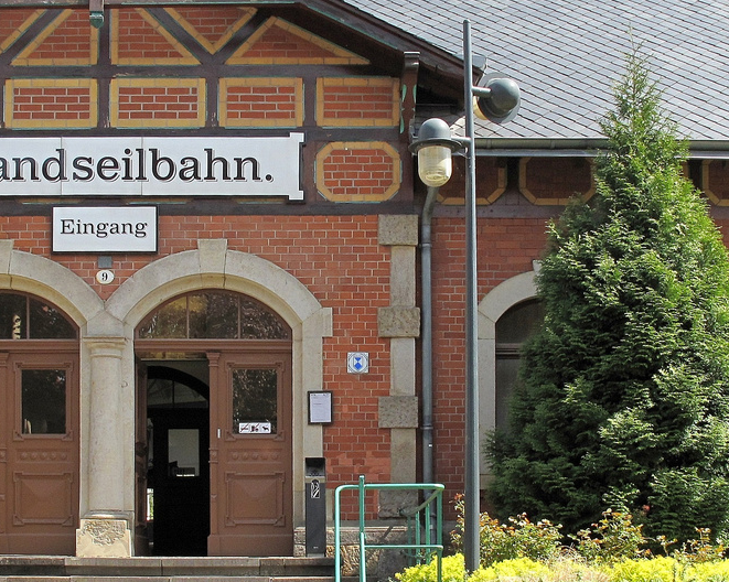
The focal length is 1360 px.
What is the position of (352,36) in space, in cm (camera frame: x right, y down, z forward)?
(-11, -230, 1231)

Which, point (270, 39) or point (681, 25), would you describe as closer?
point (270, 39)

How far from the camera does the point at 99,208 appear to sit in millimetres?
12240

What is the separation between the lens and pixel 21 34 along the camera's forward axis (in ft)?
40.5

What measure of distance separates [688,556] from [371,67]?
5.12m

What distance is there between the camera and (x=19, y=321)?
1247 cm

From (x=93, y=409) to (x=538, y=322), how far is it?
4185mm

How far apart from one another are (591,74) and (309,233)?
3.51 m

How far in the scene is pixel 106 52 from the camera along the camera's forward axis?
12350 mm

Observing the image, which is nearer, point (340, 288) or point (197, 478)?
point (340, 288)

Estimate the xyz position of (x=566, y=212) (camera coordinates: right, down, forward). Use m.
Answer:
(1.72, -0.68, 11.74)

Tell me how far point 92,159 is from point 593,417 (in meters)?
4.99

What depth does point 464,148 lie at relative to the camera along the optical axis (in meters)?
10.4

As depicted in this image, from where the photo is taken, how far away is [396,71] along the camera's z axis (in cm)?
1240

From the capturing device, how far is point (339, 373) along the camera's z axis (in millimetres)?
12335

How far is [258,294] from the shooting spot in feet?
40.8

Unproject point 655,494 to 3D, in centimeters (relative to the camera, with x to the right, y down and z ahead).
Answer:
(224, 157, 1068)

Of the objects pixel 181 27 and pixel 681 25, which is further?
pixel 681 25

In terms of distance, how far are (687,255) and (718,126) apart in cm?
198

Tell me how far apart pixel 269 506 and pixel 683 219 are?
447 centimetres

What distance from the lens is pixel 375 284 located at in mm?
12395
